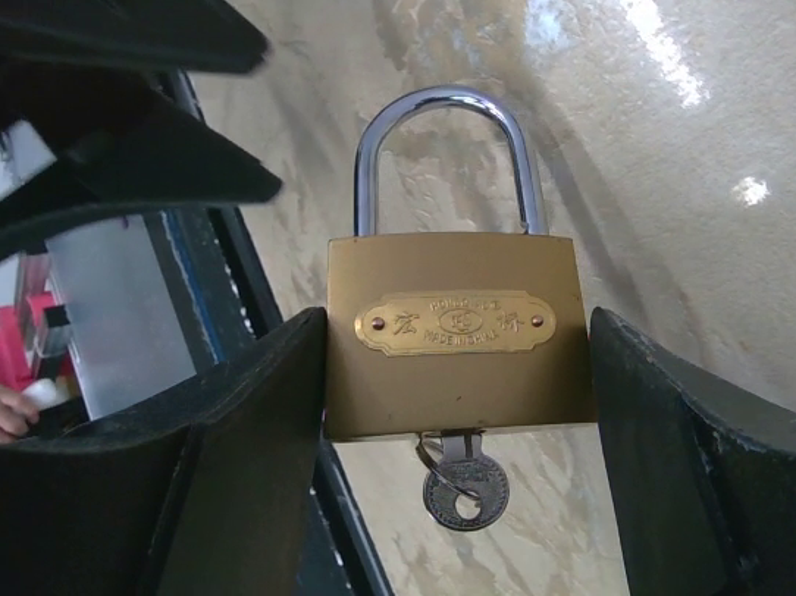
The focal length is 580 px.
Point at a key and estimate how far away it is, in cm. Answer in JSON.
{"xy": [466, 474], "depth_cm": 13.3}
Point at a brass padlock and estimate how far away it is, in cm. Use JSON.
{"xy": [457, 328], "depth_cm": 14.1}
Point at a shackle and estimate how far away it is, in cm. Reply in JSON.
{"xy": [417, 103], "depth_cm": 16.1}
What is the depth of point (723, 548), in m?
0.07
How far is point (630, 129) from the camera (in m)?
0.17
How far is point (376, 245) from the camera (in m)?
0.15
